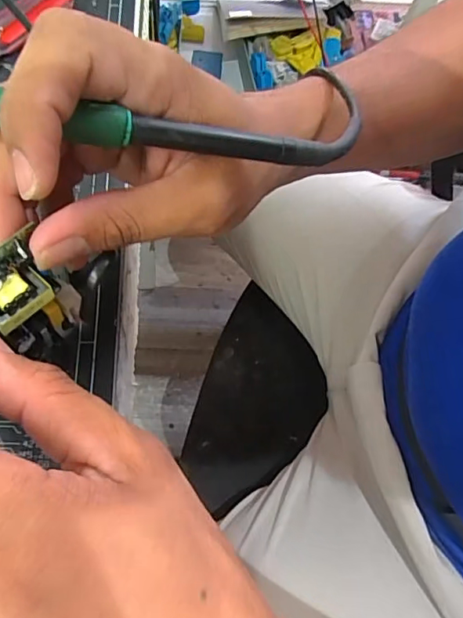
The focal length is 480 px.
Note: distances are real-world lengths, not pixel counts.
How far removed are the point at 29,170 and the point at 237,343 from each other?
0.441 metres

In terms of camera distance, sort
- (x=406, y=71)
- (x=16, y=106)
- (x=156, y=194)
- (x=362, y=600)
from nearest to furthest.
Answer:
(x=16, y=106), (x=156, y=194), (x=406, y=71), (x=362, y=600)

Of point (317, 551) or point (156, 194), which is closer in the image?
point (156, 194)

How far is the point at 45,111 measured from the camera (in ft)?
0.422

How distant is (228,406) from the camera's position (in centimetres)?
53.0

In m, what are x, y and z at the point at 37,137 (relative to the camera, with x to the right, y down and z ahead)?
(-0.055, -0.049, 0.130)

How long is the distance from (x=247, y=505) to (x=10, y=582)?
0.363 m

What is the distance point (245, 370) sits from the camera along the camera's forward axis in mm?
544

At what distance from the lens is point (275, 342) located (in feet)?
1.836

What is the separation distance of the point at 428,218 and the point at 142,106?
0.378 meters

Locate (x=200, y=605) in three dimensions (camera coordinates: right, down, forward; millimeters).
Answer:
(-8, 71, 118)

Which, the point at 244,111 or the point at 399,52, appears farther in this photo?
the point at 399,52

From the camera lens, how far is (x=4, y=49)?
295 mm

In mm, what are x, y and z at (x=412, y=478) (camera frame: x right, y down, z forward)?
(118, 113, 345)

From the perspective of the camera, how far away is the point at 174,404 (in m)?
1.026

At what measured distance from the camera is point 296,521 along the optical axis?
0.395m

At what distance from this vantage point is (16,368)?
13.2 centimetres

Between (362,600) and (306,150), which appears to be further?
(362,600)

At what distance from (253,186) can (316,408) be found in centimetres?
37.3

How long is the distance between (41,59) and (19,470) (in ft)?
0.355

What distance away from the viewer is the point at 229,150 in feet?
0.582

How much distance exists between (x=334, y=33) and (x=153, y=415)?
82.5 cm

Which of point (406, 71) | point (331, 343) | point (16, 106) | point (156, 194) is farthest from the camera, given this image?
point (331, 343)
